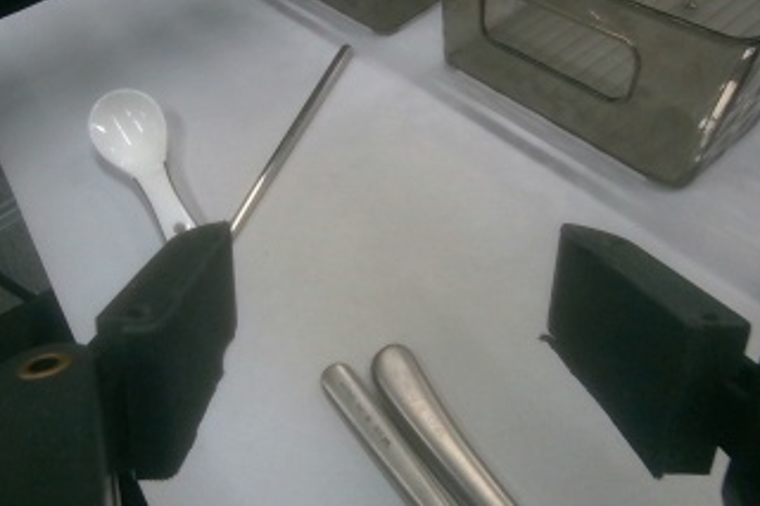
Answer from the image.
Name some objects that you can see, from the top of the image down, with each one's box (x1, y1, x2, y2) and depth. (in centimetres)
1. silver metal utensil handle: [230, 45, 352, 238], 32.0 cm
2. white spoon: [88, 90, 195, 240], 29.6 cm
3. silver metal utensil handle: [373, 344, 515, 506], 18.9 cm
4. silver metal utensil handle: [321, 363, 456, 506], 17.4 cm

